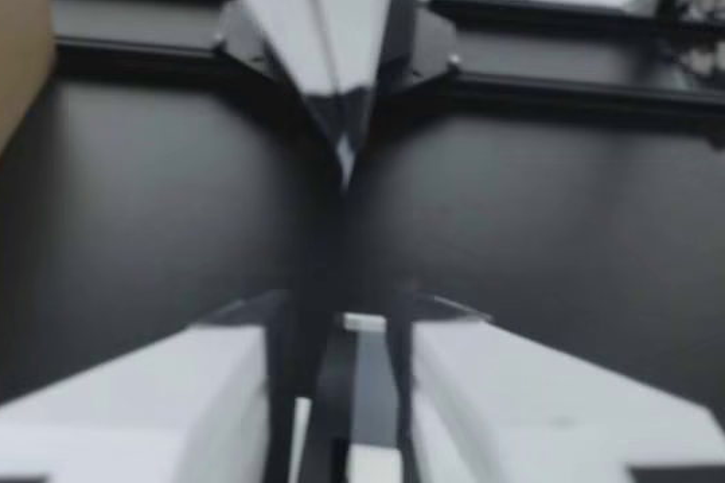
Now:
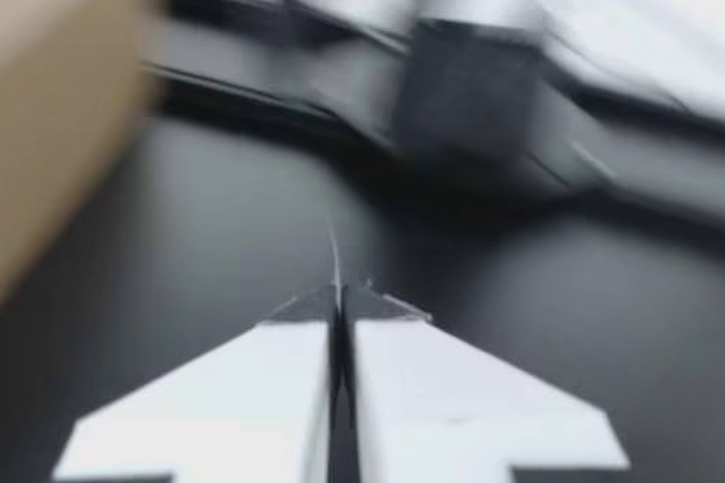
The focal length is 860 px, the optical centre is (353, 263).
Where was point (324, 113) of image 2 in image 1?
[214, 57]
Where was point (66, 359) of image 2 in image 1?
[21, 289]
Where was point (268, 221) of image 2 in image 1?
[179, 154]
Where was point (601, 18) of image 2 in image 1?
out of view
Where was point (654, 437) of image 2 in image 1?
[527, 276]
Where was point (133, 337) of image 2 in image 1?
[76, 263]
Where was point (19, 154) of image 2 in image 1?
out of view
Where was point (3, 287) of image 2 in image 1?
out of view
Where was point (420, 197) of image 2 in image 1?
[311, 115]
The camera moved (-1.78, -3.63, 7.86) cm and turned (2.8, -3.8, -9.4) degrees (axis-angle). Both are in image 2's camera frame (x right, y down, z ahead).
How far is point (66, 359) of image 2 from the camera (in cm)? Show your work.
Same point in image 1: (21, 289)
Lens distortion: small
With the camera's turn undone = (21, 289) rotated by (-2.8, 3.8, 9.4) degrees = (81, 281)
Parallax in y = 281 - 359 = -78 px
Pixels from centre = 281 - 263 = 18 px
Depth = (focal length · move down - pixels from centre · move ahead) / parallax = (860 · (-3.63) - 18 · 7.86) / (-78) = (-3121.8 - 141.48) / (-78) = -3263.28 / (-78) = 41.8 cm
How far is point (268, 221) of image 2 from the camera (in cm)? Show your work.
Same point in image 1: (179, 154)
Lens distortion: small
With the camera's turn undone = (179, 154) rotated by (-2.8, 3.8, 9.4) degrees = (255, 175)
Parallax in y = 175 - 221 = -46 px
Pixels from centre = 175 - 263 = -88 px
Depth = (focal length · move down - pixels from centre · move ahead) / parallax = (860 · (-3.63) - (-88) · 7.86) / (-46) = (-3121.8 - (-691.68)) / (-46) = -2430.12 / (-46) = 52.8 cm
